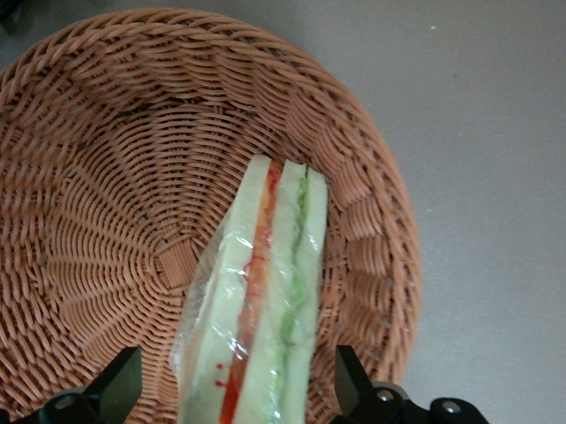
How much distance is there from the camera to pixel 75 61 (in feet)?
0.616

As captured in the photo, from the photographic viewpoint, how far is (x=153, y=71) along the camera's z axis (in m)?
0.198

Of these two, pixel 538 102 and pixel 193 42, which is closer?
pixel 193 42

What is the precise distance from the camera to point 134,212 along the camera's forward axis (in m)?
0.230

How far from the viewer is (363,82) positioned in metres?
0.218

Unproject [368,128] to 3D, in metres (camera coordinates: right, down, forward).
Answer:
(0.042, -0.045, 0.174)

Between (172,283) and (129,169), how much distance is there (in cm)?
8.1

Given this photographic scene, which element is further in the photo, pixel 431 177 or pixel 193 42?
pixel 431 177

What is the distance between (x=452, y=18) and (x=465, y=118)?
61 mm

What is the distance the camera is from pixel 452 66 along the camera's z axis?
0.691 ft

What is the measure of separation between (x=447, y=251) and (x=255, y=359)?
0.147 meters

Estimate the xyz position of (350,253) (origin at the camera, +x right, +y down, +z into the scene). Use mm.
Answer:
(40, 22, 209)

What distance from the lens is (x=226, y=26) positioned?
0.176 metres

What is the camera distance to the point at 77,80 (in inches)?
7.76

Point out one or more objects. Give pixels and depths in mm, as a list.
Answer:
- basket (106, 177): 226 mm
- sandwich (261, 300): 151 mm

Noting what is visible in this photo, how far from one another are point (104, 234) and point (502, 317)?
0.882ft

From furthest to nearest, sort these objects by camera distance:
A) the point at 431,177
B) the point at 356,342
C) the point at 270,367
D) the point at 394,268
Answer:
the point at 431,177 → the point at 356,342 → the point at 394,268 → the point at 270,367

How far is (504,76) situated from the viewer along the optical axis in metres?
0.208
